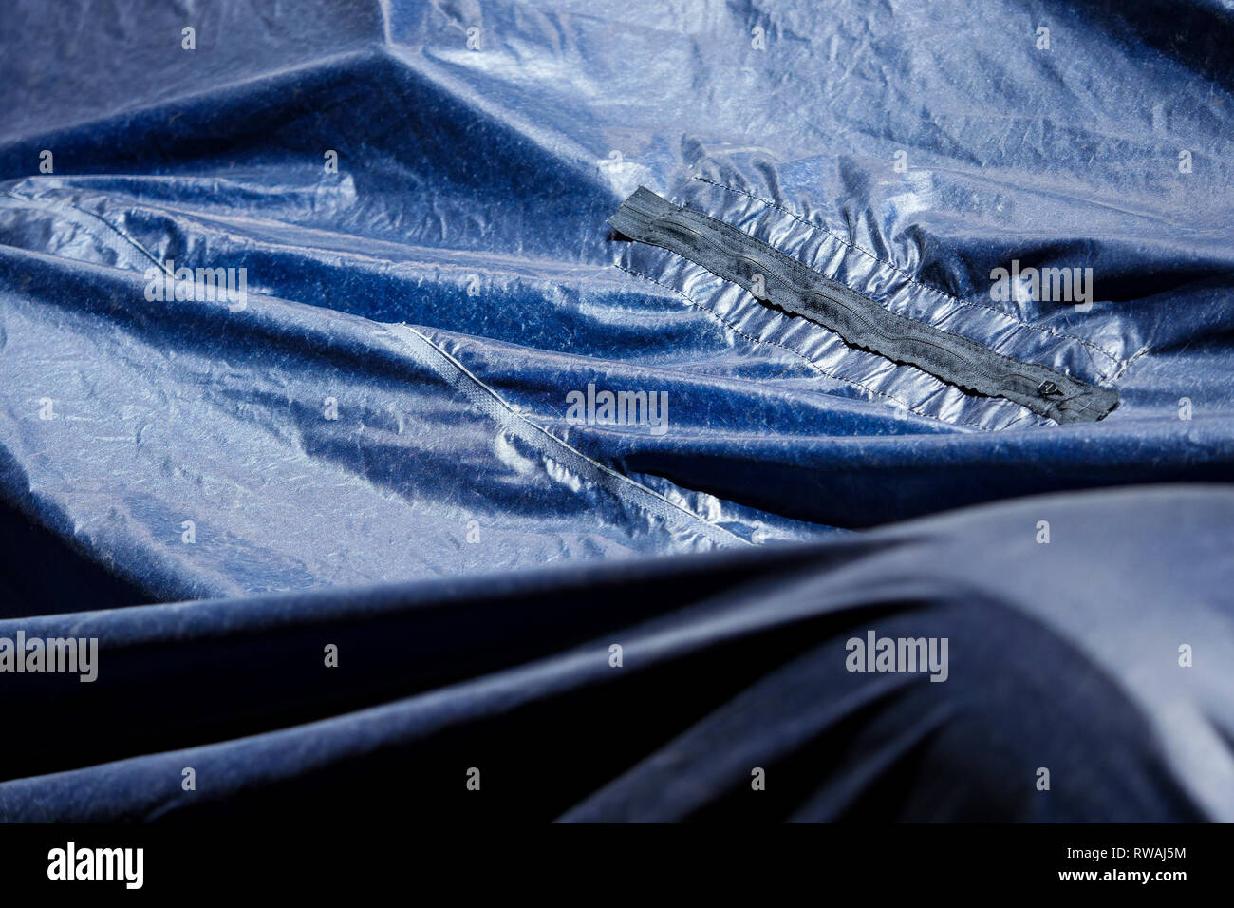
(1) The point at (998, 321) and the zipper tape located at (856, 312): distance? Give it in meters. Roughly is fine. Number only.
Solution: 0.05
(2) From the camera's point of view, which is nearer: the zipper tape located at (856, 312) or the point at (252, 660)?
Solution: point at (252, 660)
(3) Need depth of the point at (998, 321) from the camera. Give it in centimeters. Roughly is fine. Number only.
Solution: 56
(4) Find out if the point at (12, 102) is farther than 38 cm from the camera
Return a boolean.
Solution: true
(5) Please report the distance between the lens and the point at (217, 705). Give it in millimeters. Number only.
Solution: 441
